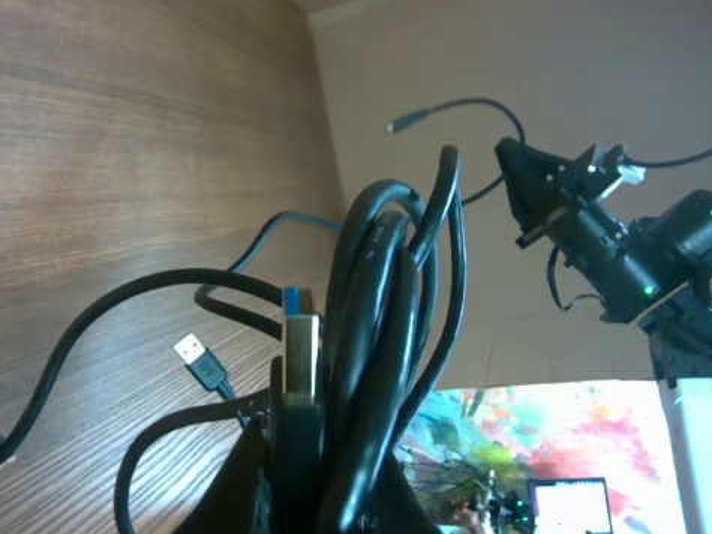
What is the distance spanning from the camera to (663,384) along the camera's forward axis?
447 mm

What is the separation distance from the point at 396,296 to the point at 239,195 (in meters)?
0.572

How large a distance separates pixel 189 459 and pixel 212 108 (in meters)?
0.410

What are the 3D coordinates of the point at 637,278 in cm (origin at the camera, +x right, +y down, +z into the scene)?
(25.5, 1.0, 46.4)

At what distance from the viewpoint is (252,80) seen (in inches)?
27.71

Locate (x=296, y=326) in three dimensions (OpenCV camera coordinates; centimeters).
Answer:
(-0.9, 0.9, 7.4)

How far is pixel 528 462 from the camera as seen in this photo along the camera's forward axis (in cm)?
220.0

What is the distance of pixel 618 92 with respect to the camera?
834 millimetres

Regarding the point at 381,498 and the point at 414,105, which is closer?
the point at 381,498

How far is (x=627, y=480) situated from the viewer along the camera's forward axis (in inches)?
82.14

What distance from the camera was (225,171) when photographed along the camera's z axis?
0.604 m

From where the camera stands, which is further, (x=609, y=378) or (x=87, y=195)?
(x=609, y=378)

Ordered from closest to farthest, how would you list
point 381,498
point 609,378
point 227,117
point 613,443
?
1. point 381,498
2. point 227,117
3. point 609,378
4. point 613,443

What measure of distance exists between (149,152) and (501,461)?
2191mm

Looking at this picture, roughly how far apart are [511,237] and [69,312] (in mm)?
760

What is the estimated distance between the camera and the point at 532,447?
2.175m

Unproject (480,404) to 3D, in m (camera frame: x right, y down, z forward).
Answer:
(0.546, 0.608, 2.208)

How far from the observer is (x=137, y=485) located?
40.9 cm

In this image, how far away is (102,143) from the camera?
1.388 ft

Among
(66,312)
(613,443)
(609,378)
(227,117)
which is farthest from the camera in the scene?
(613,443)

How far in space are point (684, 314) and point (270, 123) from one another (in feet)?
1.872

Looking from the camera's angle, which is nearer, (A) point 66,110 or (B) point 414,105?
(A) point 66,110

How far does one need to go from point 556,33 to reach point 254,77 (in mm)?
516
